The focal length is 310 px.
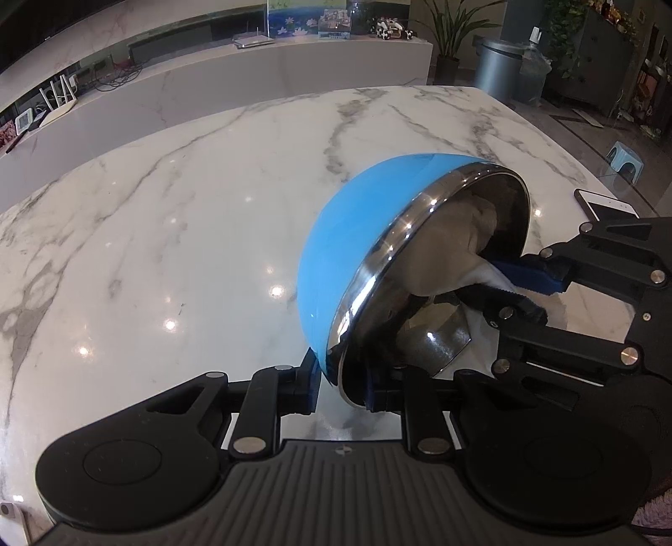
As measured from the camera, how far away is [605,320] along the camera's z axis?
0.211 metres

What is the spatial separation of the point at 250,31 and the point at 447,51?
1047mm

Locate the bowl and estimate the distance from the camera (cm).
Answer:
[357,252], 9.7 cm

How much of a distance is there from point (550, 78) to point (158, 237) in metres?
2.688

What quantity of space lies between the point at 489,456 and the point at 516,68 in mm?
1917

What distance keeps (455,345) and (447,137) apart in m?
0.309

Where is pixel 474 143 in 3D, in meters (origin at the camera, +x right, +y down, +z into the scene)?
(0.177, -0.183, 0.363)

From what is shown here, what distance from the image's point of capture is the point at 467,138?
367 mm

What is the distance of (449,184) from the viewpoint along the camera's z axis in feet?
0.315

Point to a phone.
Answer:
[609, 208]

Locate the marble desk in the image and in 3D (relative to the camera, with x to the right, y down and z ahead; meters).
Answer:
(168, 231), at (-0.155, -0.043, 0.248)

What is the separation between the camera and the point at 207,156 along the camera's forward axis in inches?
12.48

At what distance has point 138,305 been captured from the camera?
203mm

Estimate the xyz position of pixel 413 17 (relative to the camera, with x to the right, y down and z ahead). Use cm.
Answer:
(39.8, -147.3, 126.1)

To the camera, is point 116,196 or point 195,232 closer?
point 195,232

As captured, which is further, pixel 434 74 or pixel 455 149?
pixel 434 74

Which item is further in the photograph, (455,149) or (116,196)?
(455,149)

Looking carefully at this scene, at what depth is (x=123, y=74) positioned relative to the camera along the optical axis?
37.09 inches

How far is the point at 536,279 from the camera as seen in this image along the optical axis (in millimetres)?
137

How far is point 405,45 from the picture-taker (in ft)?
3.865
